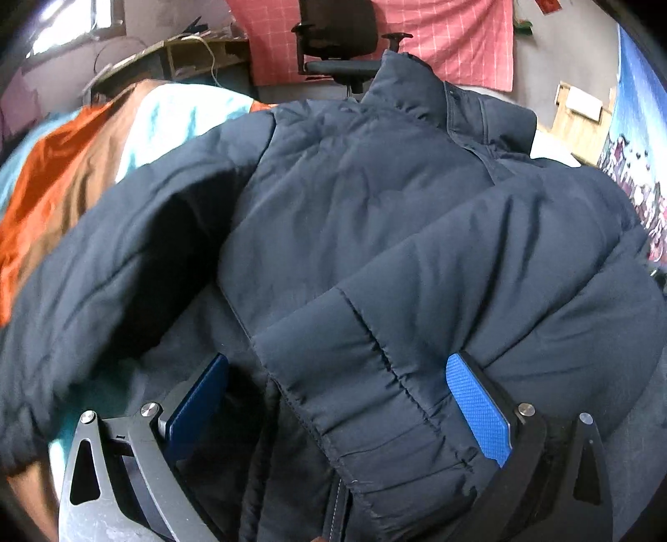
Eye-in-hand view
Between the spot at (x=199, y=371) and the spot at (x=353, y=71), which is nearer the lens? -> spot at (x=199, y=371)
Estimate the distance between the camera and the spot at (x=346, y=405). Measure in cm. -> 9.6
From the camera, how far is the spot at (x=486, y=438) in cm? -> 6.4
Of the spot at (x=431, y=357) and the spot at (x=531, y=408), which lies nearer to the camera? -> spot at (x=531, y=408)
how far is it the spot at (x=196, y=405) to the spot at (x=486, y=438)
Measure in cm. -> 10.4
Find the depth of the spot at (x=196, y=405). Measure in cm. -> 7.6
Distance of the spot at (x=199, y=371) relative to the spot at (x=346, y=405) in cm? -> 6.1
